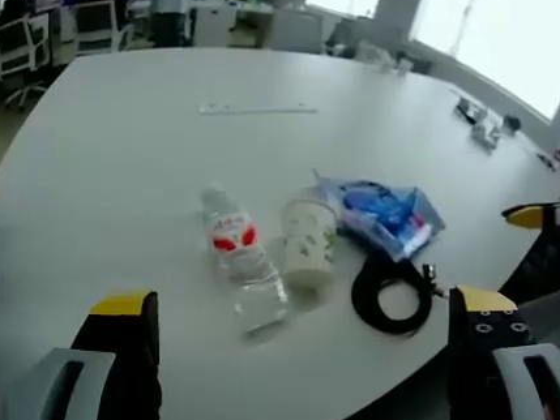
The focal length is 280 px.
- what sideways direction should the blue plastic packet move in to be centred in the image horizontally?
- left
- With the paper cup as the goal, is the required motion of the blue plastic packet to the left or to the right in the image?
- left
- Does the paper cup measure less than 80mm in width?
- yes
